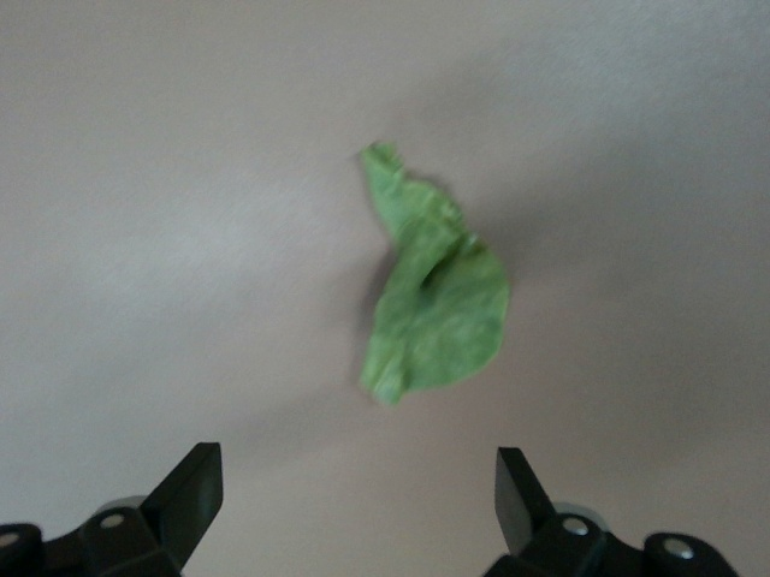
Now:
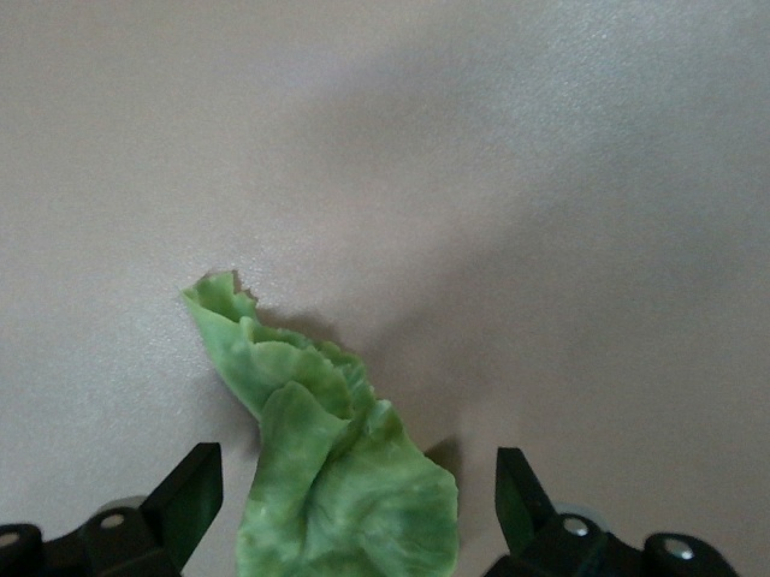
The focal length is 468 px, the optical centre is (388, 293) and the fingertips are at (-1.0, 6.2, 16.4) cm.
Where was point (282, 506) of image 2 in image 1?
[409, 284]
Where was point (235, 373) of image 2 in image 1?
[387, 203]
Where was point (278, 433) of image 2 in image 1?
[413, 241]
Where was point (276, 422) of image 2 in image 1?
[412, 235]
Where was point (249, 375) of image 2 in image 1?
[396, 206]
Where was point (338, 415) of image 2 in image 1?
[451, 234]
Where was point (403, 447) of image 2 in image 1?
[486, 258]
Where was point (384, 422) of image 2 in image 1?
[473, 246]
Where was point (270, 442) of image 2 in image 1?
[406, 246]
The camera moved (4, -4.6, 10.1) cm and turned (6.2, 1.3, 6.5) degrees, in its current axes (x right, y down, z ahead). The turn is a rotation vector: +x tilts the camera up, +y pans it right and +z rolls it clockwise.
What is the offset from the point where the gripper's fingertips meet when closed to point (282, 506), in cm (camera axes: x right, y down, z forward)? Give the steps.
Match in image 1: (409, 284)
Lens distortion: small
Without the rotation = (409, 284) rotated by (-6.2, -1.3, -6.5) degrees = (400, 333)
Disparity in y = 333 - 506 = -173 px
Pixels from centre = 333 - 293 = 40 px
Depth = (focal length * move down - pixels from centre * move ahead) / disparity = (468 * (-4.6) - 40 * 10.1) / (-173) = (-2152.8 - 404) / (-173) = -2556.8 / (-173) = 14.8 cm
Right of the camera = (x - centre x) * depth / focal length = (282 - 388) * 14.8 / 468 = -3.4 cm
Down from the camera = (y - centre y) * depth / focal length = (506 - 293) * 14.8 / 468 = 6.7 cm
From the fingertips = (right, down, depth) - fingertips = (-3.4, 6.7, 14.8) - (-1.0, 6.2, 16.4) = (-2.4, 0.5, -1.6) cm
Is that point where the fingertips would close? maybe
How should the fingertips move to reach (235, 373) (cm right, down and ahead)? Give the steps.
Match in image 1: (387, 203)
Lens distortion: small
Without the rotation = (387, 203) rotated by (-6.2, -1.3, -6.5) degrees = (369, 256)
Disparity in x = 369 - 235 = 134 px
Pixels from centre = 369 - 388 = -19 px
Depth = (focal length * move right - pixels from centre * move ahead) / disparity = (468 * 4 - (-19) * 10.1) / 134 = (1872 - (-191.9)) / 134 = 2063.9 / 134 = 15.4 cm
Right of the camera = (x - centre x) * depth / focal length = (235 - 388) * 15.4 / 468 = -5.0 cm
Down from the camera = (y - centre y) * depth / focal length = (373 - 293) * 15.4 / 468 = 2.6 cm
From the fingertips = (right, down, depth) - fingertips = (-5.0, 2.6, 15.4) - (-1.0, 6.2, 16.4) = (-4.0, -3.6, -1.0) cm
Is that point where the fingertips would close? no
